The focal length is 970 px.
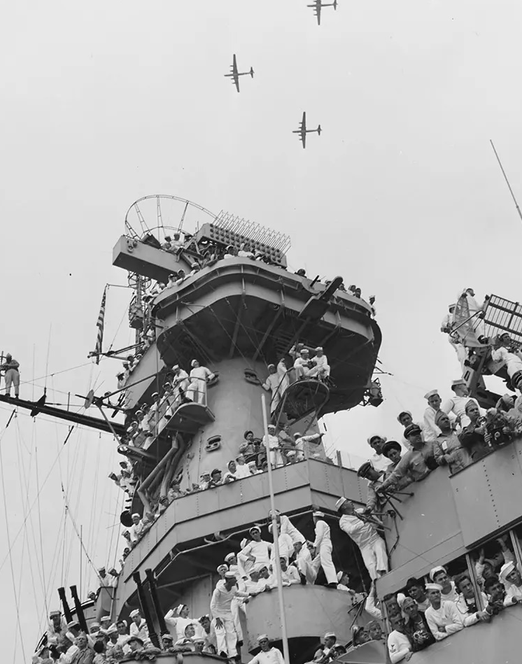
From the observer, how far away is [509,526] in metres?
13.4

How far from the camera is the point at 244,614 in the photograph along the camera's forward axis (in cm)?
1814

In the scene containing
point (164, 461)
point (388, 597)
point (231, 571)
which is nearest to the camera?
point (388, 597)

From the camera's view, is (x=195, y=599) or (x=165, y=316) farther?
(x=165, y=316)

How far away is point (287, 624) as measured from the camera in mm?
17701

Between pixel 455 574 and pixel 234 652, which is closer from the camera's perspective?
pixel 455 574

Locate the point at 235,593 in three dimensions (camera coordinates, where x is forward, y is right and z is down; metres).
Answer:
(17.93, -0.47, 4.84)

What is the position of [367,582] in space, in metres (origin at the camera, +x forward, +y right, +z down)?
(19.90, 2.18, 5.15)

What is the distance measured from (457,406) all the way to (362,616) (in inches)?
199

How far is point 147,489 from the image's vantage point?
86.7ft

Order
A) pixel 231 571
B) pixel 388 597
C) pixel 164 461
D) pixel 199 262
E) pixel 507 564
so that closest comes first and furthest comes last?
pixel 507 564, pixel 388 597, pixel 231 571, pixel 164 461, pixel 199 262

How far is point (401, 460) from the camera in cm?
1541

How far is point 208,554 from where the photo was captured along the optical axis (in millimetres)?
21155

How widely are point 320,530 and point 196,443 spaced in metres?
7.52

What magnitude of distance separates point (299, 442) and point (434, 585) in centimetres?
937

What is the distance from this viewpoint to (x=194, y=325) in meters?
25.7

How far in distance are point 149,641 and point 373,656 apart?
5.74 meters

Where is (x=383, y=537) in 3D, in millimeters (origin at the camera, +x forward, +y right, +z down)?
(16135, 2034, 3428)

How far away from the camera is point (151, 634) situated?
1874 centimetres

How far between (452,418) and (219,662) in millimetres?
6323

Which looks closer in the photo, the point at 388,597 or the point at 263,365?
the point at 388,597

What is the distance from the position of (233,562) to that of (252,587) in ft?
4.25

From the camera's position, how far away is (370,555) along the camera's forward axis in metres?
16.0
